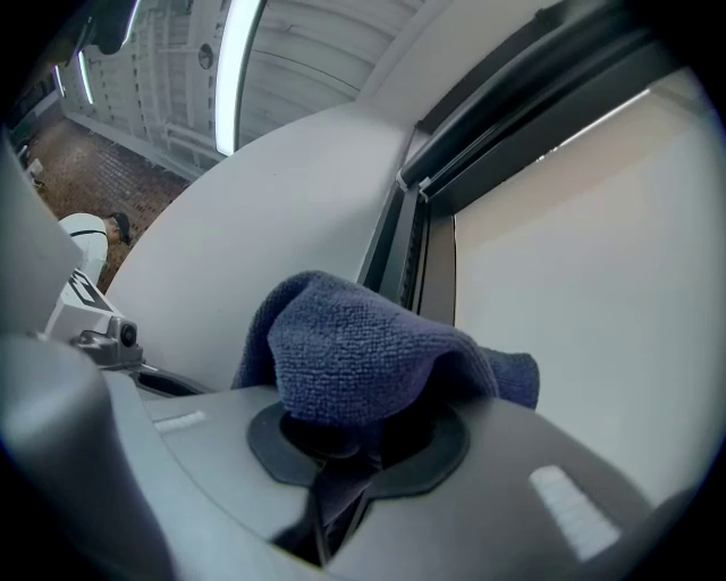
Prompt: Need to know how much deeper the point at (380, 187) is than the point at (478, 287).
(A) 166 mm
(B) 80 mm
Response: (A) 166 mm

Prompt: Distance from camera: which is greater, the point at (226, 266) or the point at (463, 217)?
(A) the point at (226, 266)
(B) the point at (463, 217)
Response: (B) the point at (463, 217)

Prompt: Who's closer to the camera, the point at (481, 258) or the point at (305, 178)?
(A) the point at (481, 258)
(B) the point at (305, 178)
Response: (A) the point at (481, 258)

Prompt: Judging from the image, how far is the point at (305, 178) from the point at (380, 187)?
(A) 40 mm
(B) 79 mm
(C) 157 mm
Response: (C) 157 mm

